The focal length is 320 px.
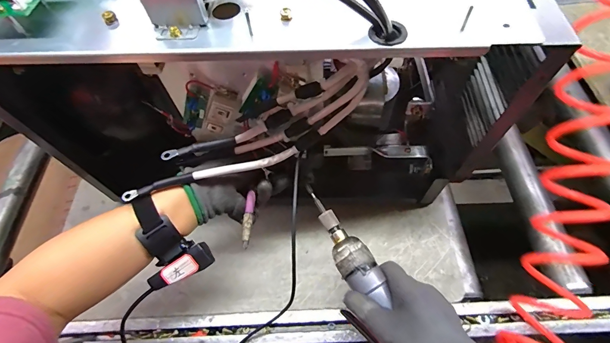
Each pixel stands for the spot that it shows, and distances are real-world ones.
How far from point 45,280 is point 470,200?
2.517 ft

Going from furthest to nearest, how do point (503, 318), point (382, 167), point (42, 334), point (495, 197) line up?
point (495, 197) > point (382, 167) > point (503, 318) > point (42, 334)

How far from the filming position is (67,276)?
30.1cm

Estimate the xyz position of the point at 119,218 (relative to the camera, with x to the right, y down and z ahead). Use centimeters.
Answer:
(-19.1, 4.8, 33.4)

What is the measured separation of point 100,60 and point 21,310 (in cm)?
21.5

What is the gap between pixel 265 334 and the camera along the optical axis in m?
0.417

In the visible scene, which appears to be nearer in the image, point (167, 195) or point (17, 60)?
point (17, 60)

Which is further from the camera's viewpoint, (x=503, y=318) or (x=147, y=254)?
(x=503, y=318)

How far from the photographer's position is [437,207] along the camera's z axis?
48.8cm

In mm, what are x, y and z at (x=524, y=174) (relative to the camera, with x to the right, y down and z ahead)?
(357, 5, 524)

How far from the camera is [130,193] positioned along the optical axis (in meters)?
0.344

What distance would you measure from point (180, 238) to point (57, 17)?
0.240 meters

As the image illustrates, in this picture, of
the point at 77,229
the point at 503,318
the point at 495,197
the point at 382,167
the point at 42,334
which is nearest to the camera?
the point at 42,334

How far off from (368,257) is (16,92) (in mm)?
438

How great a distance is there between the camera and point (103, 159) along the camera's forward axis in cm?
48.6

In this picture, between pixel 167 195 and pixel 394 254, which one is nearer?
pixel 167 195

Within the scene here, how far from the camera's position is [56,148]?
445 millimetres

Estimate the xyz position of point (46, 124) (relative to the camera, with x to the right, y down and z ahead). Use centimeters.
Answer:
(-33.4, -6.1, 41.6)

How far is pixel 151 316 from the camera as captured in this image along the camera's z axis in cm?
43.7

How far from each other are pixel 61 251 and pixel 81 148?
8.32 inches

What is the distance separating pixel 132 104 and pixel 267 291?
31.0 centimetres

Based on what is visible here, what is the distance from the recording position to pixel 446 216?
0.490 meters

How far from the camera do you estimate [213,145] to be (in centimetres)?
33.5
